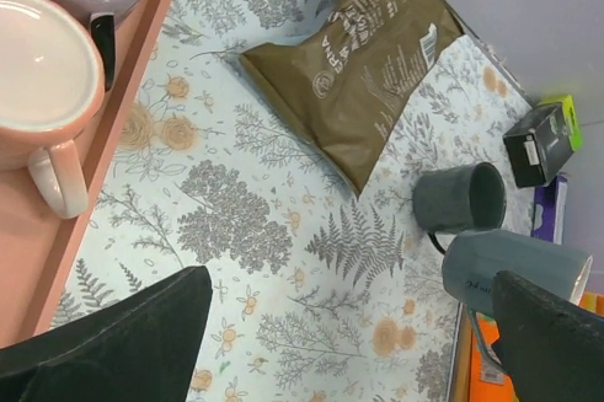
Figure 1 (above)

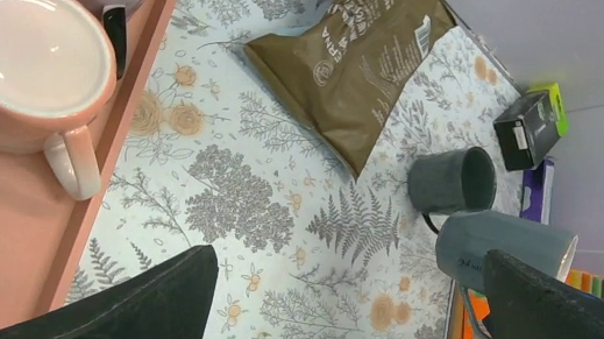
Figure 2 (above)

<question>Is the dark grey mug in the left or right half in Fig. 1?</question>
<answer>right</answer>
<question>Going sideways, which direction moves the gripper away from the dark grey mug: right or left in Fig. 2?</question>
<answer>left</answer>
